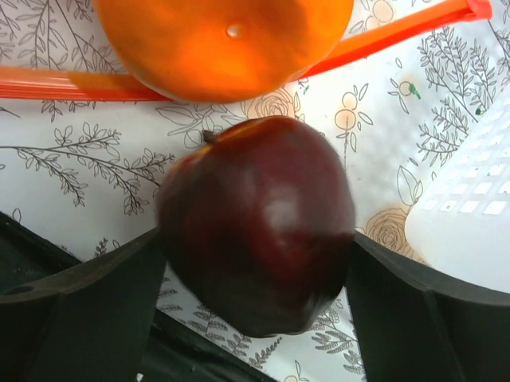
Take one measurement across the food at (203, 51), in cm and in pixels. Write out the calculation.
Physical size: about 7.2 cm
Edges: (115, 51), (330, 51)
Apparent size = 330 - 115 = 215 px
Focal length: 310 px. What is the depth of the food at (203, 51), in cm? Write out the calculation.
Distance = focal length * physical size / apparent size = 310 * 7.2 / 215 = 10.4 cm
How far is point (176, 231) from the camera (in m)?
0.114
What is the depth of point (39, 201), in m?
0.138
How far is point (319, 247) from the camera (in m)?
0.109
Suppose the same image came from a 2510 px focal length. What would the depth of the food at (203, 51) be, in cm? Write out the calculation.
Distance = focal length * physical size / apparent size = 2510 * 7.2 / 215 = 84.1 cm
